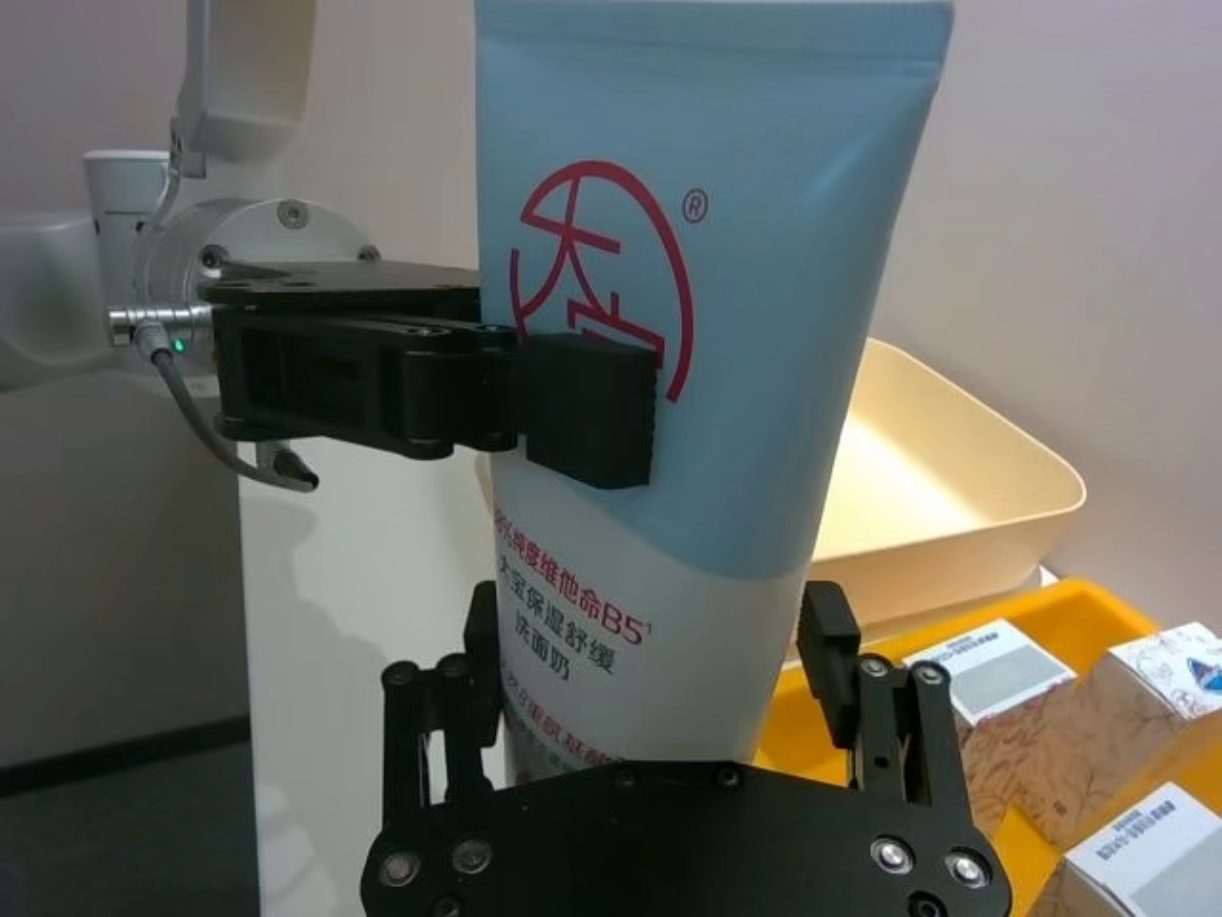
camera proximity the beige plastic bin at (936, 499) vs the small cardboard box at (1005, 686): the small cardboard box
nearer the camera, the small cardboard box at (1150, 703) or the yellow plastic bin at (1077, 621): the small cardboard box
